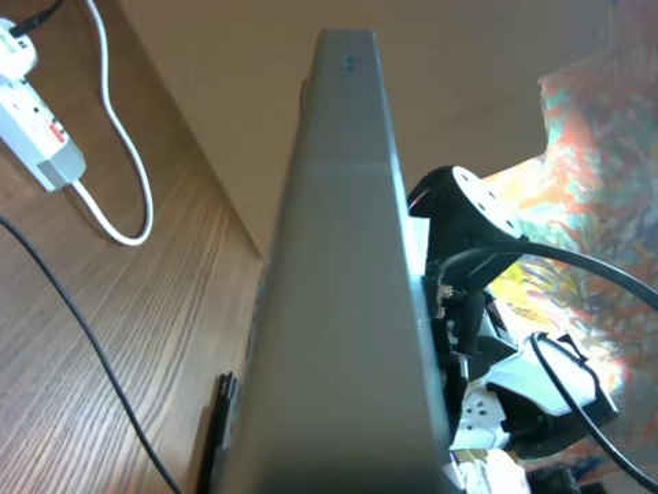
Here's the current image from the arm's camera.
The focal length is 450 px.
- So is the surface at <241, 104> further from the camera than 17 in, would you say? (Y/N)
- Y
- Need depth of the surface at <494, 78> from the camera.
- 31.6 in
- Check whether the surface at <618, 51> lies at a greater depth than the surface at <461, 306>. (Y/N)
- Y
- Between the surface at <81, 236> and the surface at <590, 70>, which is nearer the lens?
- the surface at <81, 236>
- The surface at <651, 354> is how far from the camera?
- 115.5 in
